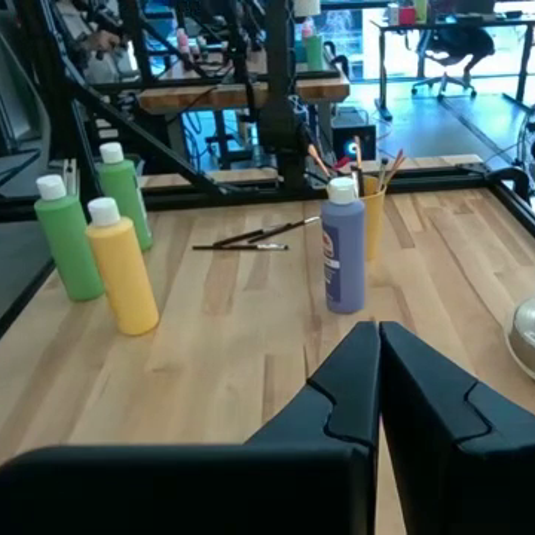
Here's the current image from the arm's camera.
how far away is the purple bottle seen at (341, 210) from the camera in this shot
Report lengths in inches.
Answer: 20.8
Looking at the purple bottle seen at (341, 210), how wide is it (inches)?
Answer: 1.7
